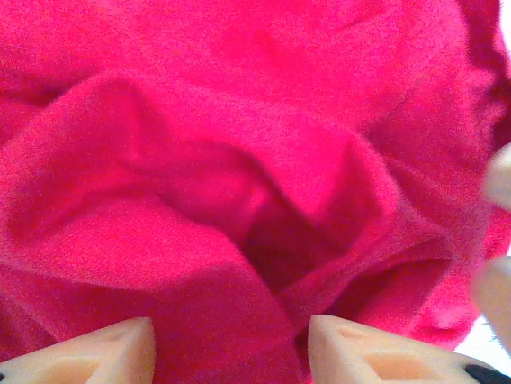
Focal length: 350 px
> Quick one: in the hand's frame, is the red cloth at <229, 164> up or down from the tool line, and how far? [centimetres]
up by 3.7 cm
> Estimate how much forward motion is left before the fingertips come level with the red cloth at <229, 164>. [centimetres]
2.8 cm
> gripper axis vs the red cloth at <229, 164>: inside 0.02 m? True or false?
false
